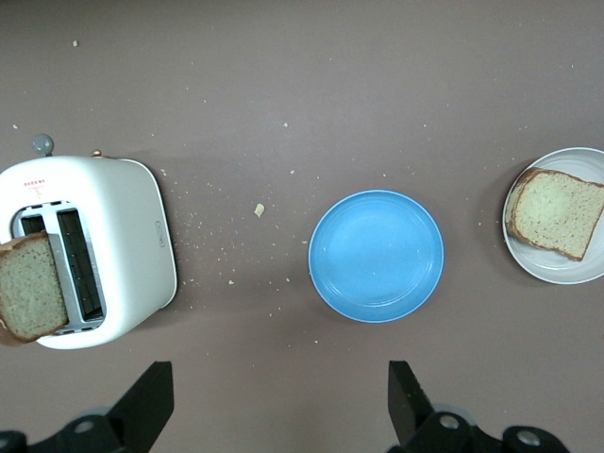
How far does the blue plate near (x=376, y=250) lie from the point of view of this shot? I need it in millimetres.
about 553 millimetres

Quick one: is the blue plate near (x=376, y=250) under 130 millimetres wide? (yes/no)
no

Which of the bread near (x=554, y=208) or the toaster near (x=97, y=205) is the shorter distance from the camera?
the toaster

